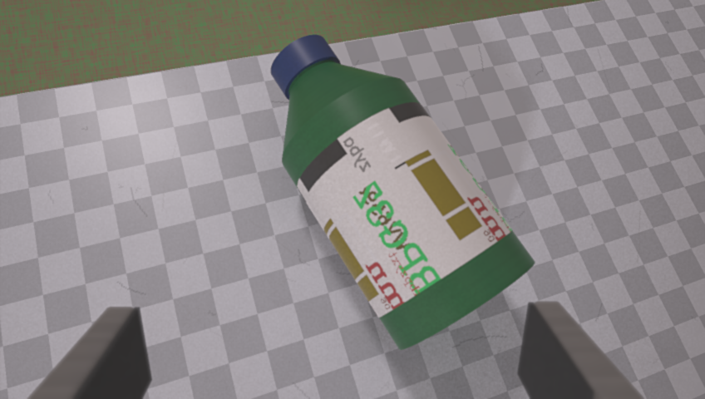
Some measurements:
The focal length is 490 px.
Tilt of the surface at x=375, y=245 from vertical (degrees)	40
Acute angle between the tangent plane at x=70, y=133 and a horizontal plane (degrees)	0
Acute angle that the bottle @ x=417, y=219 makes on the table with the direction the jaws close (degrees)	58
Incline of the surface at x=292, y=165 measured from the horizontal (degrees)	82
